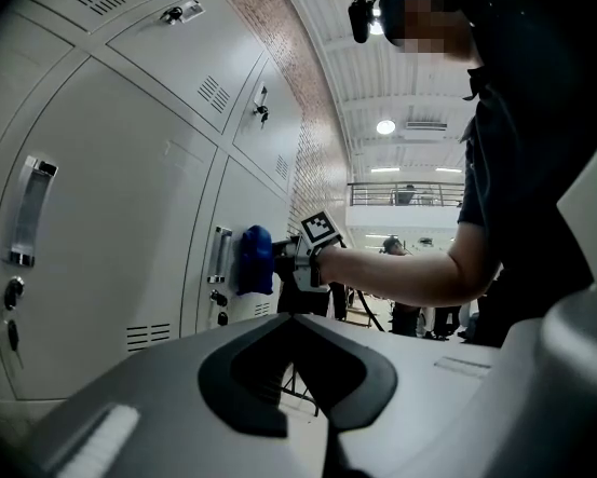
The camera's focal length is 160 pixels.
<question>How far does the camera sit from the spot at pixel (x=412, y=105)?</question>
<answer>~287.2 cm</answer>
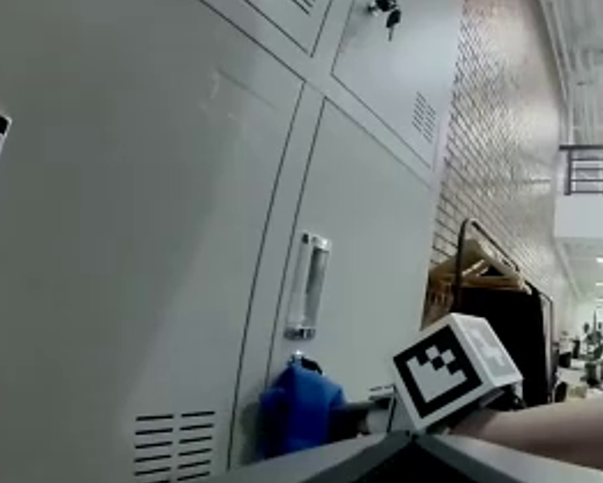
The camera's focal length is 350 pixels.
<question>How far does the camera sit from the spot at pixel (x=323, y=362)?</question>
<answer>~37.3 cm</answer>
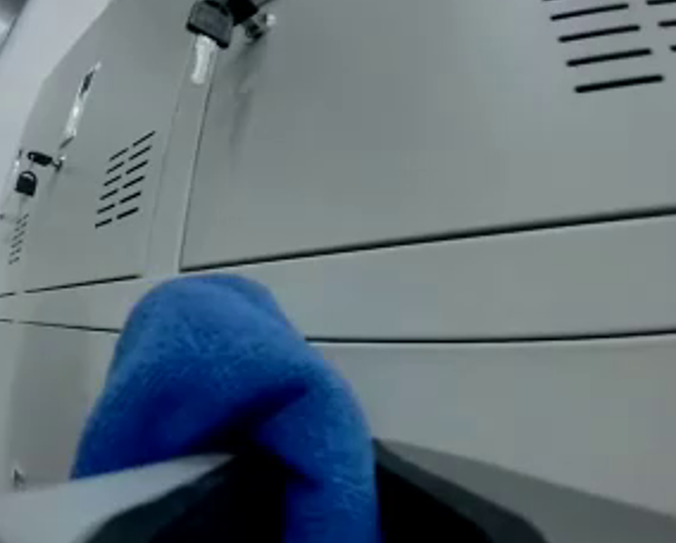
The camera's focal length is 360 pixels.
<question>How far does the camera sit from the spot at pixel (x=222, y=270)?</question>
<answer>~15.5 cm</answer>
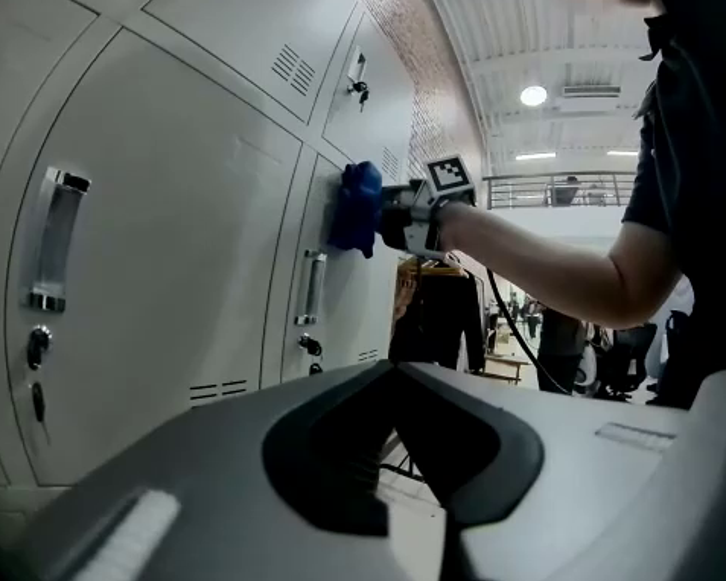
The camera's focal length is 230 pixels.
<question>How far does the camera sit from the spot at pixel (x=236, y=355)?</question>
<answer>~25.2 cm</answer>
